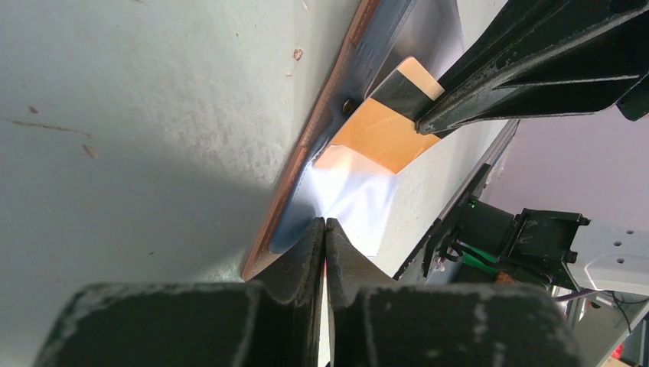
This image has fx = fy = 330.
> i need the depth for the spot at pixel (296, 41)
10.4 centimetres.
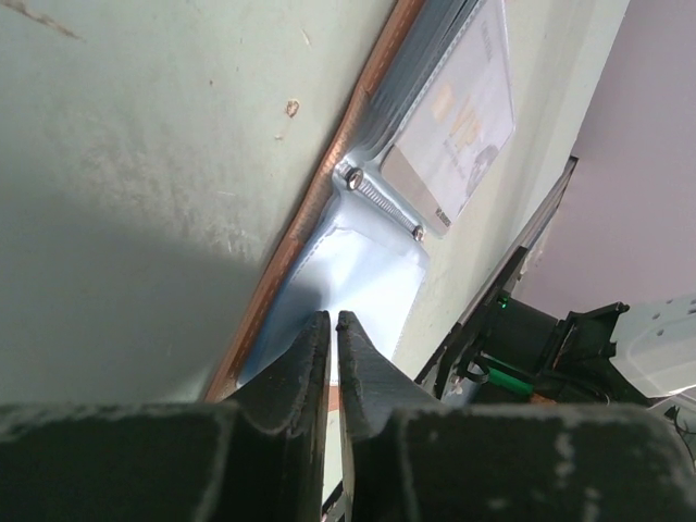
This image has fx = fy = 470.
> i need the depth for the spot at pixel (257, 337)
12.8 centimetres.
